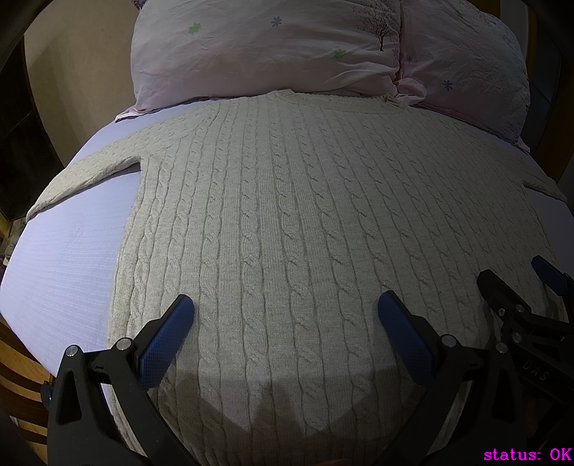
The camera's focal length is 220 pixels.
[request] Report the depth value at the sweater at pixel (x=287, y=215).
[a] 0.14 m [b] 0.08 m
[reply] a
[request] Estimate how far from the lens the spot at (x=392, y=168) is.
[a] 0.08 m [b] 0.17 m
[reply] b
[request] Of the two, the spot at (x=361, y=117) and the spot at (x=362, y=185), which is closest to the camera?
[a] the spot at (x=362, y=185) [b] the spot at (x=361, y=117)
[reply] a
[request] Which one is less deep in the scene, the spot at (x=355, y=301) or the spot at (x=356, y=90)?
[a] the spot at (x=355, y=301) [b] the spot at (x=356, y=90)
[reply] a
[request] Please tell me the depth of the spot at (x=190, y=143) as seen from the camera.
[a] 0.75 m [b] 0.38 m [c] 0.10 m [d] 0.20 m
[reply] d
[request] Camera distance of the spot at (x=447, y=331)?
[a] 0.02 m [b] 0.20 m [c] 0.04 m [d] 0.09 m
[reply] d
